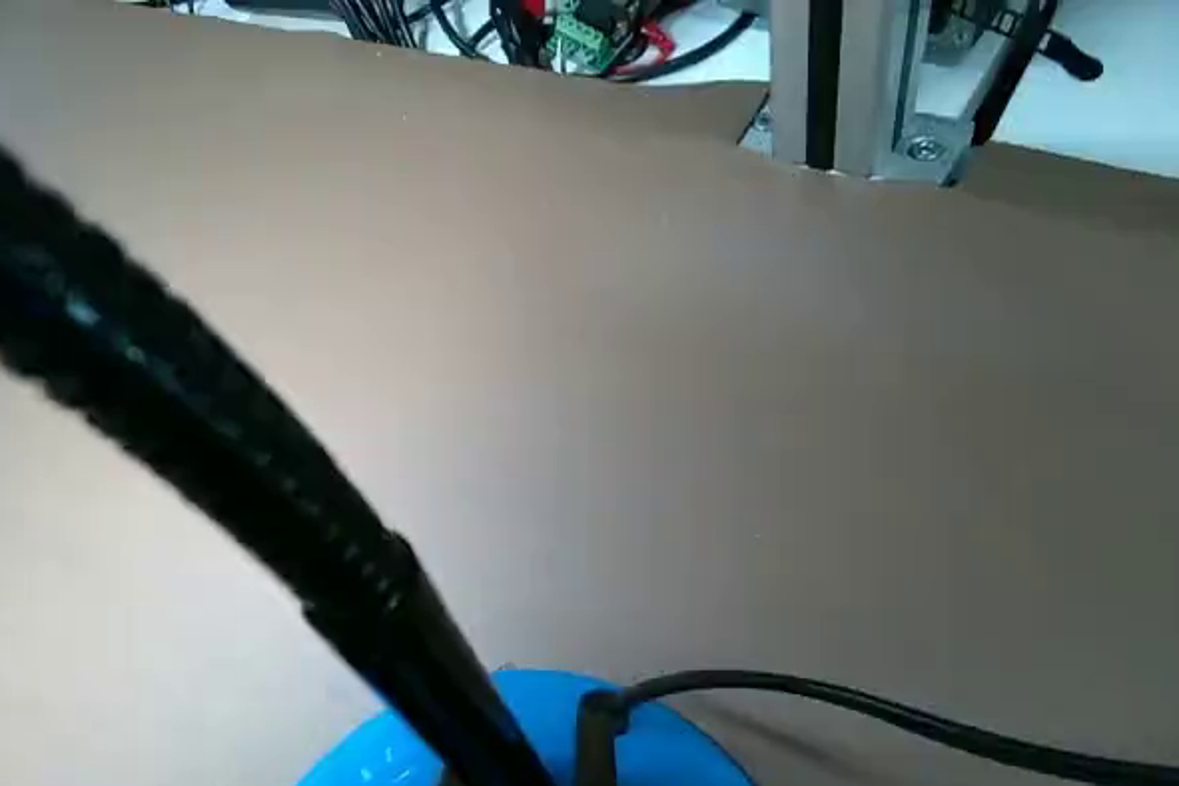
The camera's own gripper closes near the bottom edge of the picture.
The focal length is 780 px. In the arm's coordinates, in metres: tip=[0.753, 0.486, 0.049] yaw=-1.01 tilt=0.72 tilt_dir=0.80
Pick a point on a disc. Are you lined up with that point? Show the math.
Disc: pixel (689, 767)
Going straight down, the gripper lands at: (544, 752)
Error right in the picture: about 0.027 m
Error up in the picture: about 0.002 m
Picture right, in the arm's axes = (cos(yaw), sin(yaw)) = (cos(-1.01), sin(-1.01)) = (0.532, -0.847)
Picture up, in the arm's axes = (-sin(yaw), cos(yaw)) = (0.847, 0.532)
Move = error right * picture right + error up * picture up = 0.027 * (0.532, -0.847) + 0.002 * (0.847, 0.532) = (0.016, -0.022) m
Target = tip + move = (0.753, 0.486) + (0.016, -0.022) = (0.769, 0.464) m
Length of the move = sqrt(0.016^2 + (-0.022)^2) = 0.027 m
Lined up (within 0.02 m)? 0.027 >= 0.02, so no
